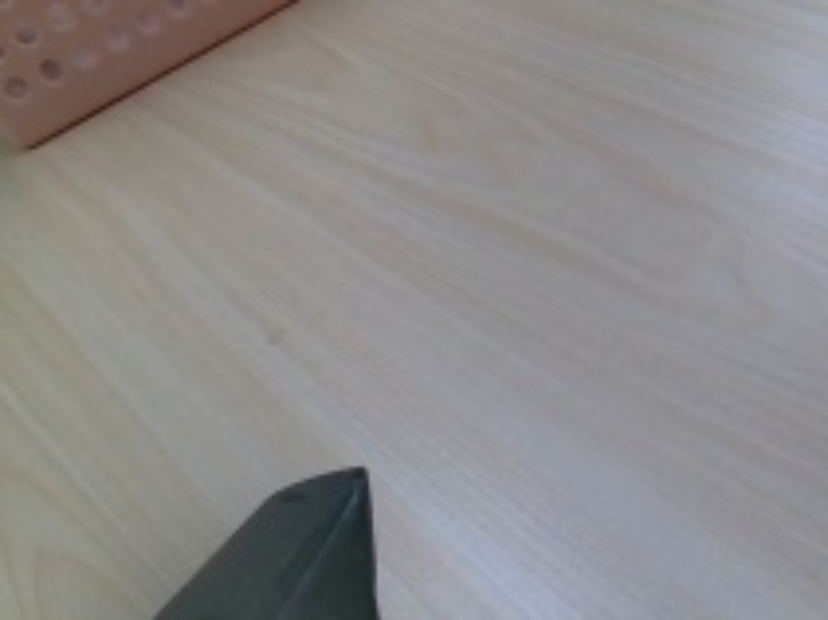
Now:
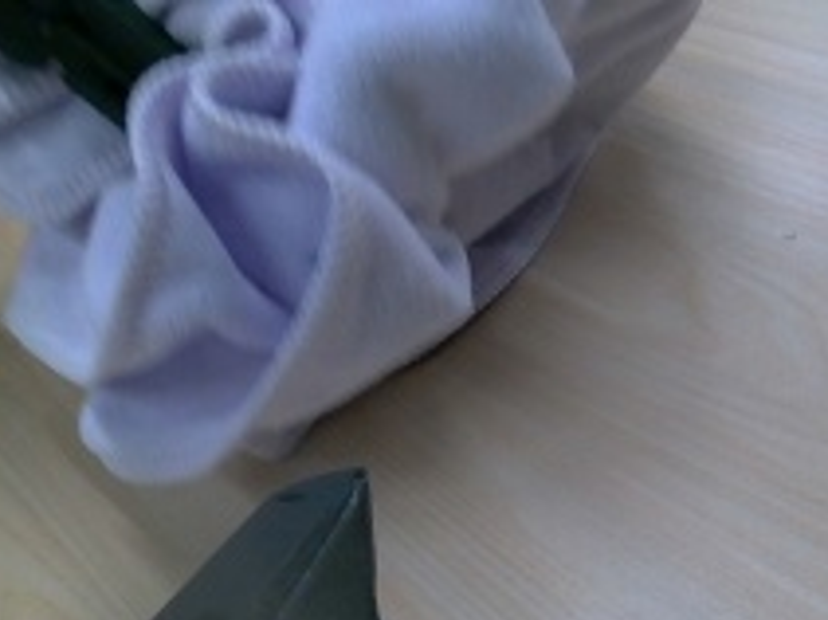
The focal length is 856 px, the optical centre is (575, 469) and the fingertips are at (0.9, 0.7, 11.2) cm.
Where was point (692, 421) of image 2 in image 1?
[744, 396]
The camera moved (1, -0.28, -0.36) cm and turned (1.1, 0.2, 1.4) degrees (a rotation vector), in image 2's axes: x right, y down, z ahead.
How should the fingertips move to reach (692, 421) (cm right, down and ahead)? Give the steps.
Same point in image 1: (744, 396)
Lens distortion: small
Corrected for the turn = (744, 396) rotated by (-1.1, -0.2, -1.4) degrees = (739, 409)
Parallax in x = 739 - 692 = 47 px
Pixels from centre = 739 - 575 = 164 px
Depth = (focal length × move right - pixels from centre × move ahead) / parallax = (856 × 1 - 164 × (-0.36)) / 47 = (856 - (-59.04)) / 47 = 915.04 / 47 = 19.5 cm
Right of the camera = (x - centre x) × depth / focal length = (692 - 575) × 19.5 / 856 = 2.7 cm
Down from the camera = (y - centre y) × depth / focal length = (421 - 469) × 19.5 / 856 = -1.1 cm
From the fingertips = (right, down, depth) - fingertips = (2.7, -1.1, 19.5) - (0.9, 0.7, 11.2) = (1.8, -1.8, 8.3) cm
If I closed now, would that point be between the fingertips? no
